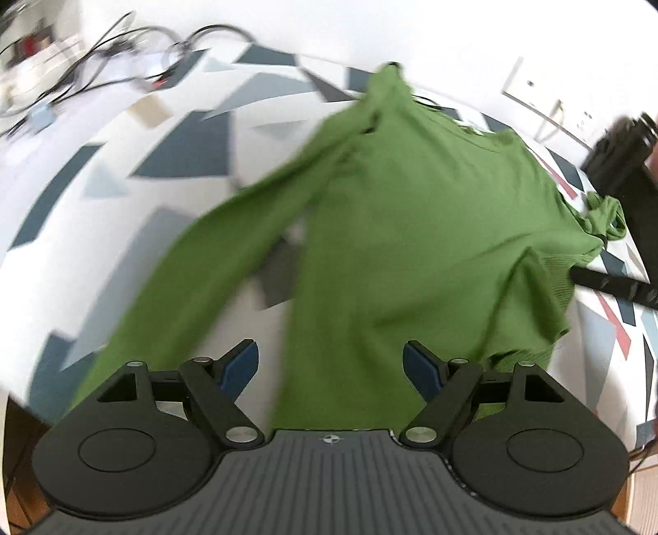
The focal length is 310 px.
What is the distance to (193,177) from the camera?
0.252 metres

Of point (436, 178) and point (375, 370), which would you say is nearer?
point (375, 370)

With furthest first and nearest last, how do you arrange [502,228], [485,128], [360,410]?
[485,128] > [502,228] > [360,410]

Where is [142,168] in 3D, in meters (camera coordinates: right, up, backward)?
(-0.181, 0.101, -0.247)

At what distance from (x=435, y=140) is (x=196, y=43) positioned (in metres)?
0.462

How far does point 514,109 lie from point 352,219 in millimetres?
490

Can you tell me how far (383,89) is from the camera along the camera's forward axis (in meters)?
0.386

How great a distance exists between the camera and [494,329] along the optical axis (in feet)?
0.730

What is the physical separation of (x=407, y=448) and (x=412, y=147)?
1.108 feet

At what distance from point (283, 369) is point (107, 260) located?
159 mm

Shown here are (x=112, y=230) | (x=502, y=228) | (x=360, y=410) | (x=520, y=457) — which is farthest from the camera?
(x=502, y=228)

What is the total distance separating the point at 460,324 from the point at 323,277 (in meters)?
0.112

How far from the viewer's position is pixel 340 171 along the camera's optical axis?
279mm

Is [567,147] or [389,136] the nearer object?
[389,136]

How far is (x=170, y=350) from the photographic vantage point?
0.165 metres

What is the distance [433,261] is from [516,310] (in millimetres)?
90

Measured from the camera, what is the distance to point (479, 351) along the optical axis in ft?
0.697

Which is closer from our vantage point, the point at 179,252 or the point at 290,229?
the point at 179,252

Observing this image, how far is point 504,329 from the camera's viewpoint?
0.222 m

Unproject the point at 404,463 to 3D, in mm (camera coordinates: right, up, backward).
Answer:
(15, -37, -51)

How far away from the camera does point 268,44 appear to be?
0.430 metres

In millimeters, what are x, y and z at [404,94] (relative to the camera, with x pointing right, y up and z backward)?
(112, 267, -398)

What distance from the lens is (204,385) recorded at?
0.080 m
